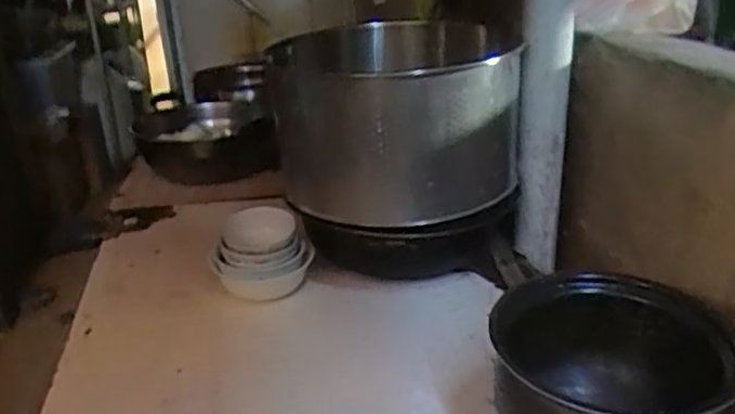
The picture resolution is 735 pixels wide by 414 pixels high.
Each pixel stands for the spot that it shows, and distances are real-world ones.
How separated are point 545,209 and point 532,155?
0.318 ft

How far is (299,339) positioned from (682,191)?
564mm

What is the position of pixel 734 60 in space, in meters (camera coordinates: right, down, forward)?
(0.460, -0.184, 0.821)

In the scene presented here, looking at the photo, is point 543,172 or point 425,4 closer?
point 543,172

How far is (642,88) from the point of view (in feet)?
3.084

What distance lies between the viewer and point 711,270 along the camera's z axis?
812 millimetres

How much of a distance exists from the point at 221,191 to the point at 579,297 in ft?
3.134

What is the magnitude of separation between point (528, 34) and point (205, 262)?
0.624 metres

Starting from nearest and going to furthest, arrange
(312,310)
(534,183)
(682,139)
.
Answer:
(682,139), (312,310), (534,183)

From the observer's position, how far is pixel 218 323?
98.9 cm

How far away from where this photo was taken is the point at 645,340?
70.6 centimetres

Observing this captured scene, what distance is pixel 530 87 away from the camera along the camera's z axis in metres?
1.037

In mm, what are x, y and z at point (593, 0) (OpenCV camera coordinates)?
(361, -329, 1046)

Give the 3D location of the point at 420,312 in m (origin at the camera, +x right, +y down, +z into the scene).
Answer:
(0.077, 0.153, 0.943)

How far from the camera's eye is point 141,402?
80.7 centimetres

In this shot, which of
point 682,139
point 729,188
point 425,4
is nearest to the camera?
point 729,188

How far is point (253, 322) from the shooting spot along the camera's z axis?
0.968 metres

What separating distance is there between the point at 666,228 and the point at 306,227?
0.513m

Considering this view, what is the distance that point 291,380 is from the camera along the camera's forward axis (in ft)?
2.762

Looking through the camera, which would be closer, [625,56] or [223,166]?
[625,56]

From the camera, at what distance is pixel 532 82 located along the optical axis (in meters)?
1.036

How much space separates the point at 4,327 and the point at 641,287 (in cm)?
211.7
